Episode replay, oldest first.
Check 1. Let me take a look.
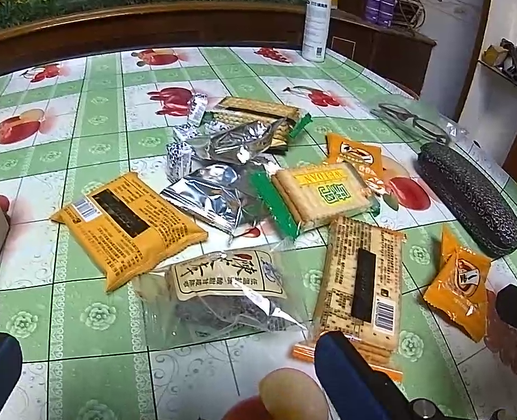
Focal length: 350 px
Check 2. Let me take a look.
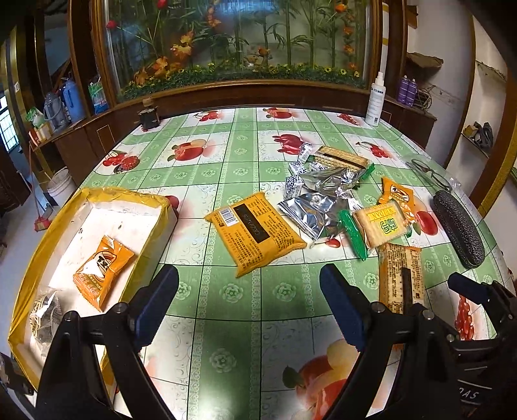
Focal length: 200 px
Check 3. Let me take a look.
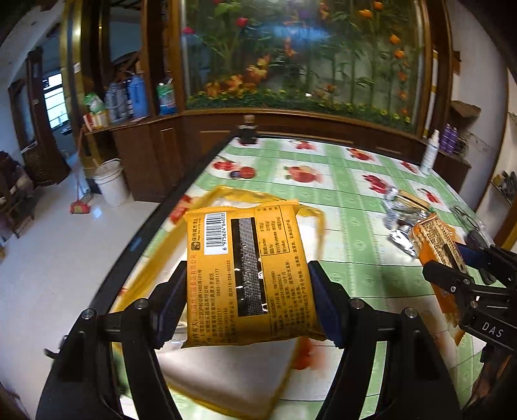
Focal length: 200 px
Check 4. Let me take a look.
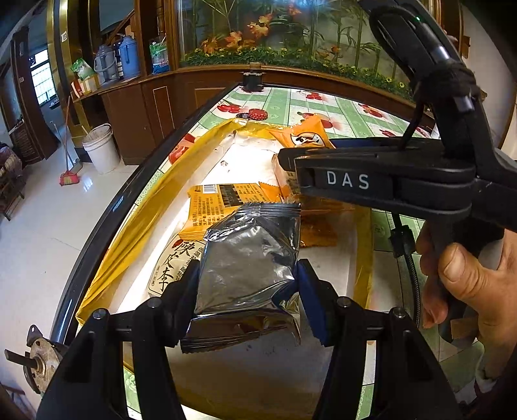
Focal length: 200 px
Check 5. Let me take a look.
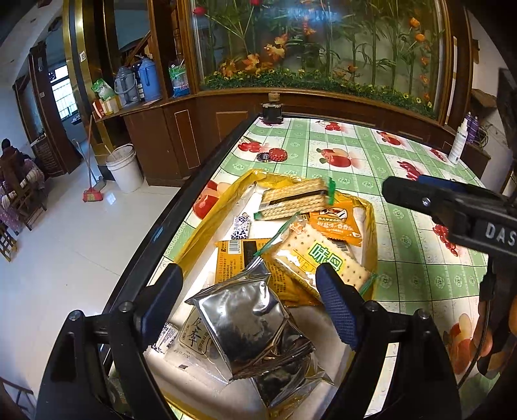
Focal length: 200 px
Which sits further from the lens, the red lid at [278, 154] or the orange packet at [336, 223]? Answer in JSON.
{"answer": "red lid"}
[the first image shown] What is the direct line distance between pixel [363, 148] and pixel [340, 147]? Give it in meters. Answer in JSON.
{"answer_m": 0.031}
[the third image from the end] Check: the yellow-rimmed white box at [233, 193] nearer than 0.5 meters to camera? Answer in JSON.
{"answer": true}
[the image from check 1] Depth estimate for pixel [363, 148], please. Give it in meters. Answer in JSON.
{"answer_m": 0.376}
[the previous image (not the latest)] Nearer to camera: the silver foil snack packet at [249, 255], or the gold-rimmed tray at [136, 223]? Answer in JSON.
{"answer": "silver foil snack packet"}
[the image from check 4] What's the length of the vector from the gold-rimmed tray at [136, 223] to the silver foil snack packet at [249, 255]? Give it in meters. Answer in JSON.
{"answer_m": 0.103}
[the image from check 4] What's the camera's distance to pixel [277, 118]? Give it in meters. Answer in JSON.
{"answer_m": 0.369}
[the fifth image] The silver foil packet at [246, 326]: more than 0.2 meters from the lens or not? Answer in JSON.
{"answer": false}
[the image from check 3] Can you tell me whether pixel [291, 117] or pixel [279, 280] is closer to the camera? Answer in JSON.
{"answer": "pixel [279, 280]"}
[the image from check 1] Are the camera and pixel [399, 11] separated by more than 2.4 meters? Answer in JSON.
{"answer": false}
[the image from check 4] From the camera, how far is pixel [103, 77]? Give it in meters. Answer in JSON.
{"answer_m": 0.906}
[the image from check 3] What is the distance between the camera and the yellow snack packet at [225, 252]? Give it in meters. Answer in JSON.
{"answer_m": 0.109}
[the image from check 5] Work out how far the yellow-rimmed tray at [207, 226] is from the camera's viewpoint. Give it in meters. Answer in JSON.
{"answer_m": 0.222}
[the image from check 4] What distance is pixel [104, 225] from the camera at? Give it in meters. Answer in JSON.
{"answer_m": 0.181}
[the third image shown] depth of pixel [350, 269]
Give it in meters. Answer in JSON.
{"answer_m": 0.253}
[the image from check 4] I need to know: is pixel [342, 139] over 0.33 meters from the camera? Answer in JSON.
{"answer": false}
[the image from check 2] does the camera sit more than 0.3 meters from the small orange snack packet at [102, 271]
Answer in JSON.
{"answer": false}
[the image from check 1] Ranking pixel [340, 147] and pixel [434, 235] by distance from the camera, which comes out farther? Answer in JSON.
{"answer": "pixel [340, 147]"}
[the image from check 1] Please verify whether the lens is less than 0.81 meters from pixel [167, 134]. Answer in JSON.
{"answer": true}
